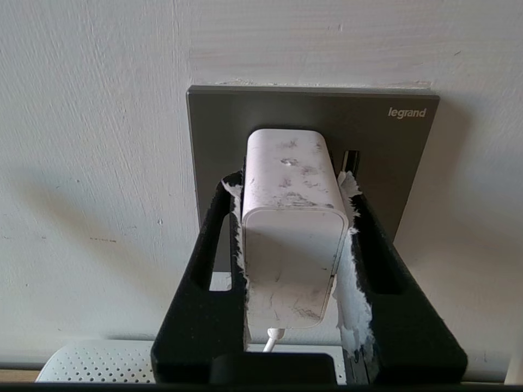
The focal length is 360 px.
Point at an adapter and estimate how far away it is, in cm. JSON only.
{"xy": [290, 218], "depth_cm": 9.9}
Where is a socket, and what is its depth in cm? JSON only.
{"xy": [396, 164], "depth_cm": 14.6}
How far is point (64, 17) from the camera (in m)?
0.124
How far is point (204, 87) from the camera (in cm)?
13.3
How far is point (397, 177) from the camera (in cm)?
14.9
